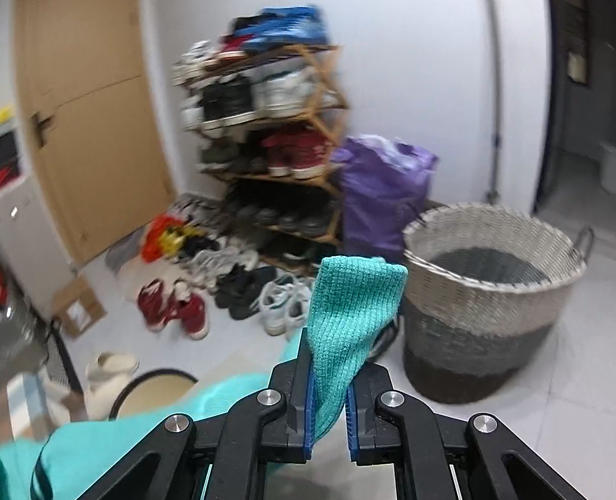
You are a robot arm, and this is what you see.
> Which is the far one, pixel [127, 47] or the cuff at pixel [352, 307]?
I think pixel [127, 47].
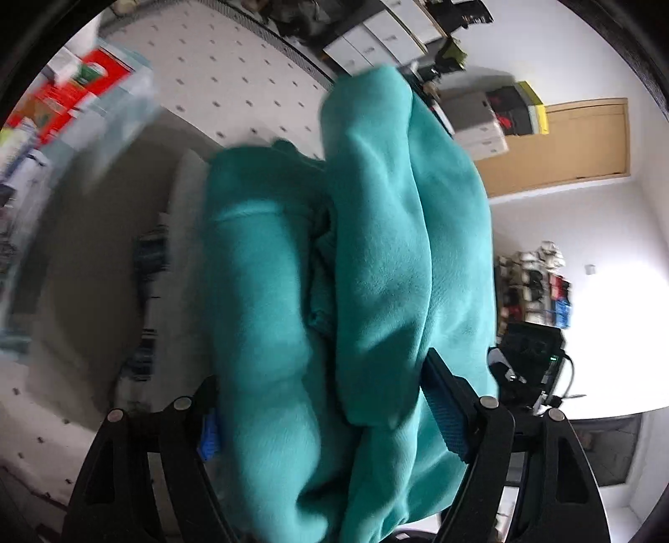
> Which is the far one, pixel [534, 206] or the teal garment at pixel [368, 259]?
I think pixel [534, 206].
